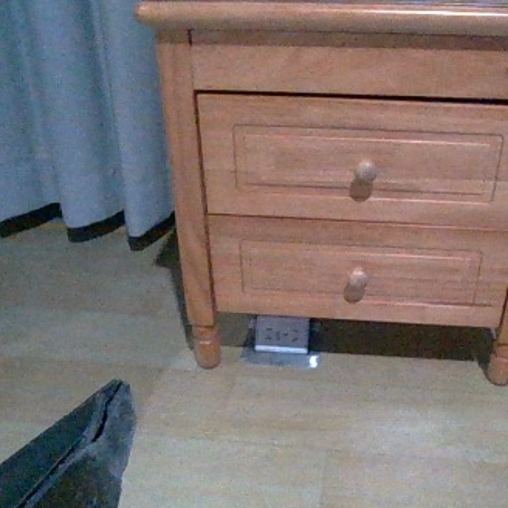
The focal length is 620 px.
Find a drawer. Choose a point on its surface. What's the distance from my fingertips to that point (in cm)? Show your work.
Where the fingertips would meet: at (375, 408), depth ≈ 10.2 cm
Drawer: at (285, 157), depth ≈ 67.4 cm
Forward = object depth - fingertip depth = 67.4 - 10.2 = 57.2 cm
Right of the fingertips ≈ -4.8 cm
Down from the fingertips ≈ -15.3 cm
Distance = √(forward² + right² + down²) = √(57.2² + (-4.8)² + (-15.3)²) = 59.4 cm
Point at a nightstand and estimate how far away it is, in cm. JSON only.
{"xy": [372, 130], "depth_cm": 65.3}
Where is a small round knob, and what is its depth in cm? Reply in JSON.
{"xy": [364, 172], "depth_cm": 66.8}
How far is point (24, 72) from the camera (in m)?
1.001
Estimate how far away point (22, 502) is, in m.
0.072
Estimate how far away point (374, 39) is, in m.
0.596
